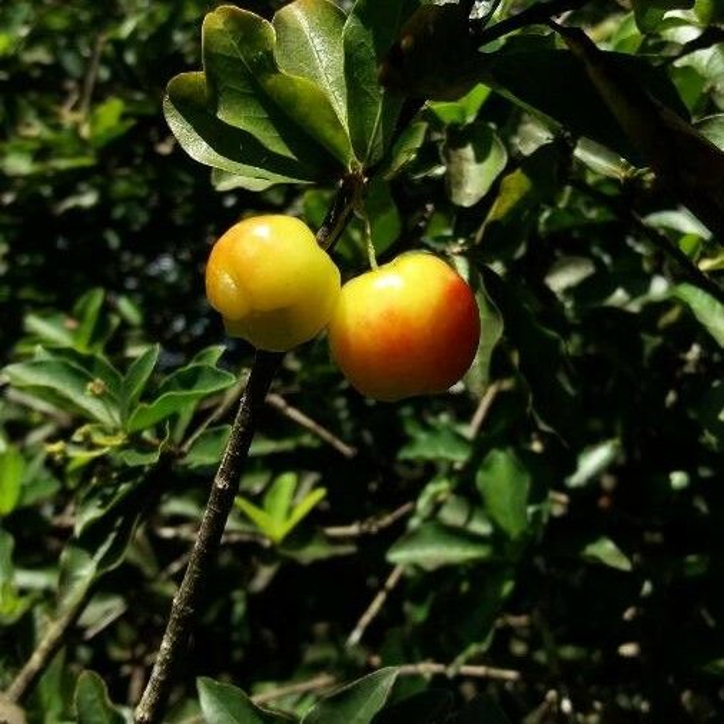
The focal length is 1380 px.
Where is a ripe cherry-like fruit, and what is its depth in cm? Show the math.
Pixel: (405, 328)
Edges: (341, 368), (470, 288)
Span in the image = sqrt((470 - 341)^2 + (368 - 288)^2) = 152 px
Physical span: about 2.1 cm
Depth = focal length * physical span / span in the image = 1380 * 2.1 / 152 = 19.1 cm
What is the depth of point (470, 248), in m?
0.262
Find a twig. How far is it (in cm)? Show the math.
Pixel: (458, 671)
Edges: (398, 668), (520, 674)
Span in the image = sqrt((520 - 398)^2 + (674 - 668)^2) = 122 px
Physical span: about 2.7 cm
Depth = focal length * physical span / span in the image = 1380 * 2.7 / 122 = 30.5 cm
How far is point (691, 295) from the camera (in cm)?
26.5
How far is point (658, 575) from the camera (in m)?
0.307
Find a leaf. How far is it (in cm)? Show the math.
Pixel: (581, 105)
Edges: (484, 69), (686, 116)
Span in the image = sqrt((686 - 484)^2 + (116 - 69)^2) = 207 px
Physical span: about 2.9 cm
Depth = focal length * physical span / span in the image = 1380 * 2.9 / 207 = 19.3 cm
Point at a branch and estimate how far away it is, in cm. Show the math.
Pixel: (46, 648)
Edges: (0, 720), (90, 587)
Span in the image = sqrt((90 - 0)^2 + (720 - 587)^2) = 161 px
Physical span: about 3.3 cm
Depth = focal length * physical span / span in the image = 1380 * 3.3 / 161 = 28.3 cm
